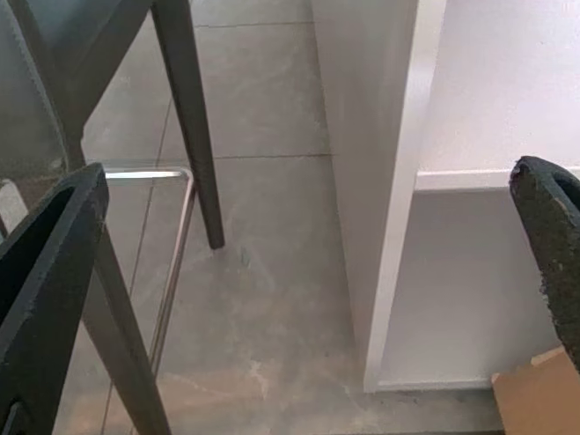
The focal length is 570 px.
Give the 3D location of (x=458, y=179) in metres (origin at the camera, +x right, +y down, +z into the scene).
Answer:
(0.130, -0.030, 0.440)

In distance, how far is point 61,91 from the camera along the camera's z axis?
33.7cm

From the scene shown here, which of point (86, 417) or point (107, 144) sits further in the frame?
point (107, 144)

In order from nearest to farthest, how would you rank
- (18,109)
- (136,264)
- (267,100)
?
(18,109), (136,264), (267,100)

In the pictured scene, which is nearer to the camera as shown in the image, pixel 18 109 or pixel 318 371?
pixel 18 109

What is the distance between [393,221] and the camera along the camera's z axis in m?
0.472

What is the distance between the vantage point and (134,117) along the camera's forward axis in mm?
1263

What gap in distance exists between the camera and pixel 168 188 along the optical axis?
1097 millimetres

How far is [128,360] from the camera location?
0.505 m

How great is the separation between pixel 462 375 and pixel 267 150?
0.638m

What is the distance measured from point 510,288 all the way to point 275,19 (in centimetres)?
107.4

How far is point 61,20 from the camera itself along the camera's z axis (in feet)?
1.330

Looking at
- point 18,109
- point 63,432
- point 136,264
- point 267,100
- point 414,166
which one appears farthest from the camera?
point 267,100

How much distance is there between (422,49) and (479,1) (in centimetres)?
34.1

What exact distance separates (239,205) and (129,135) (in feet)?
1.130

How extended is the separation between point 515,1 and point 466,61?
5.94 inches

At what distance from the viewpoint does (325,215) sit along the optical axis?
103.1 cm

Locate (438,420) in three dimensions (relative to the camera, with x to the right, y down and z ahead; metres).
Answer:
(0.197, 0.270, 0.765)

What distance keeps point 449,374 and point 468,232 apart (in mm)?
240

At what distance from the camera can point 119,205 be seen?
42.11 inches

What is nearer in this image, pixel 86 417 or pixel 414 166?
pixel 414 166

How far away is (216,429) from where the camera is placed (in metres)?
0.763

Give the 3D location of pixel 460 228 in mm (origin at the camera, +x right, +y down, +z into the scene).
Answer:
(252, 16, 844)
